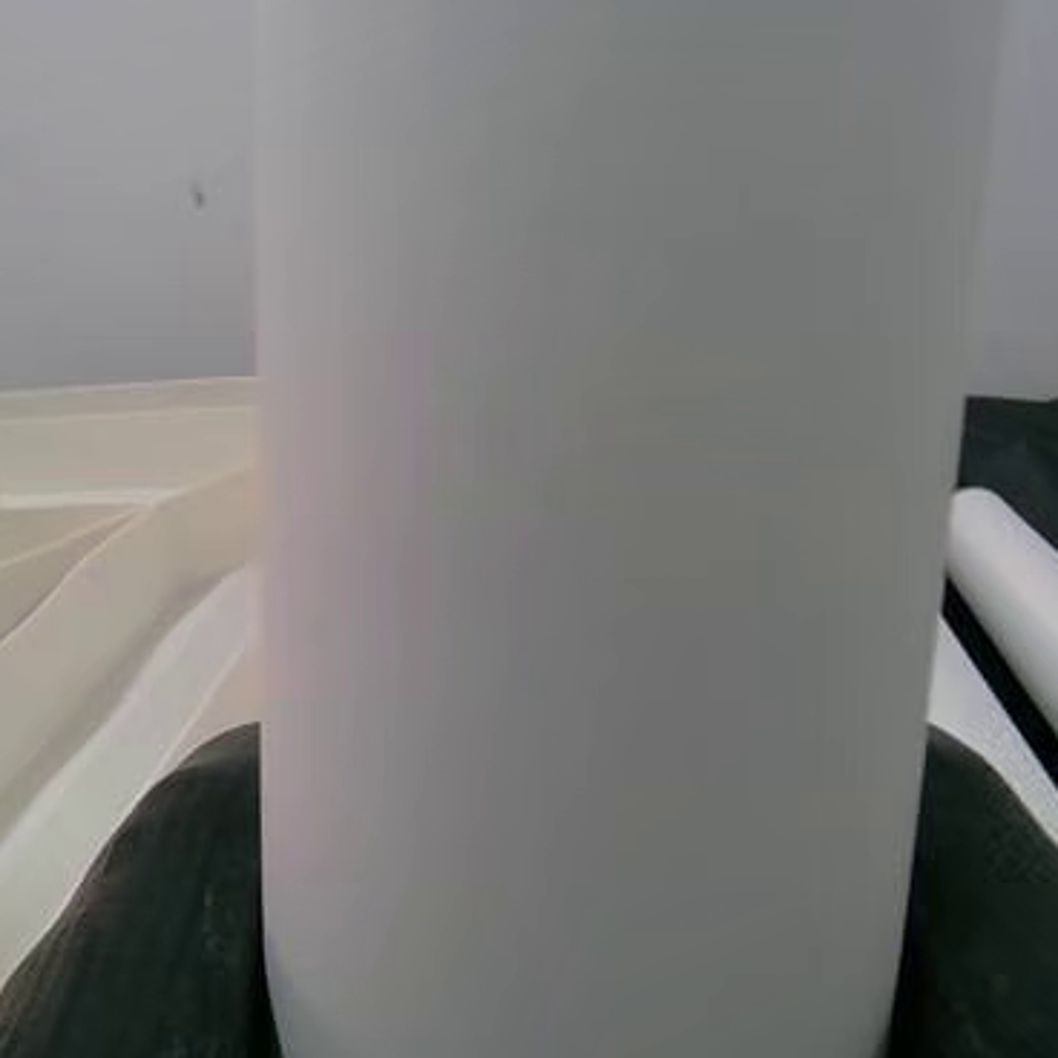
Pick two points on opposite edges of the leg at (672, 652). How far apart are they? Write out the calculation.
Physical size ≈ 3.4 cm
Endpoints: (268, 652), (932, 652)
Size in pixels = 932 - 268 = 664 px
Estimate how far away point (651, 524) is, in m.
0.054
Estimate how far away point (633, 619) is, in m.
0.054
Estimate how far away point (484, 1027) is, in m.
0.056
